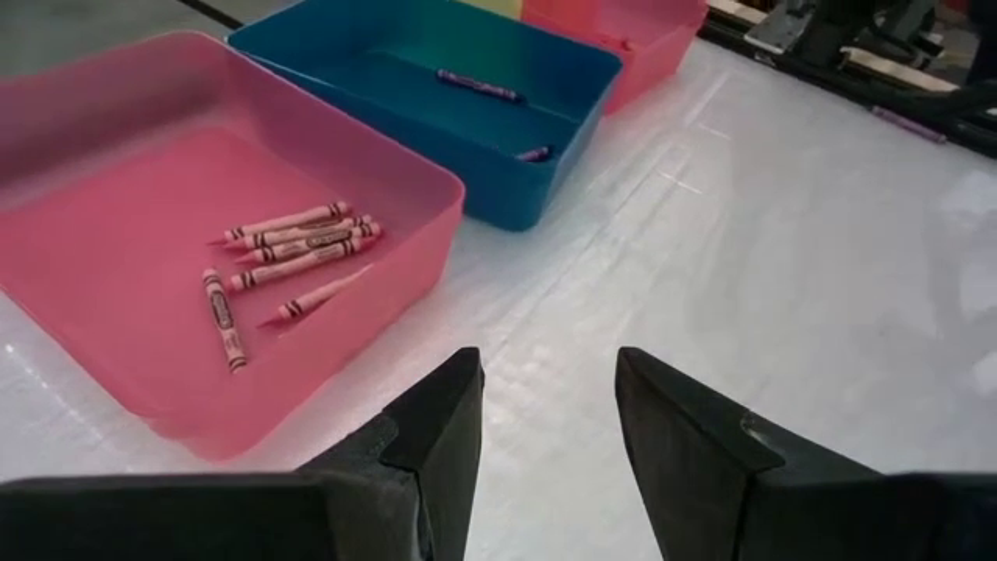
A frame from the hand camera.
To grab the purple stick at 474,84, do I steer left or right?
left
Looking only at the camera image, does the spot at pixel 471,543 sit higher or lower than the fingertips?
lower
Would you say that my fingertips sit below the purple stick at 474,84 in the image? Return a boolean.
true
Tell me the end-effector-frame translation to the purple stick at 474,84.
38 mm left, 72 mm up, 426 mm forward
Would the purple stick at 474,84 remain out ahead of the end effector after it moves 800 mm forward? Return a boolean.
false
